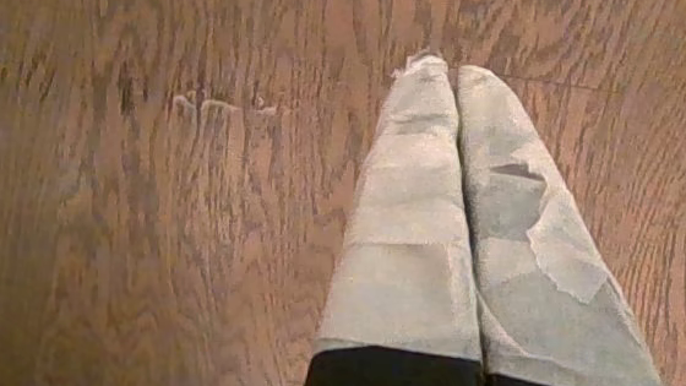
> So how far away from us is the point at (297, 217) in this picture (cm)?
The depth is 58.5 centimetres.
> Tell me how far into the scene the point at (609, 72) sits, measured from the camera. [cm]
56.7 centimetres or so.
> The point at (310, 299) — depth (cm)?
Maybe 59.4 centimetres.
> I'd like to know the distance between the point at (310, 299) and the point at (297, 217). [cm]
approx 6.2 centimetres
> Are the camera and the point at (28, 3) less than 20 centimetres apart? Write 1 for yes and 0 for no.
0
> how far apart the point at (314, 291) and the point at (28, 3)
[cm]
About 29.3 centimetres apart.
> Can you tell how far the point at (96, 261) is from the camera (cm)?
The camera is 59.2 centimetres from the point at (96, 261).
> Camera distance of the point at (314, 291) (cm)?
Depth: 59.3 centimetres.
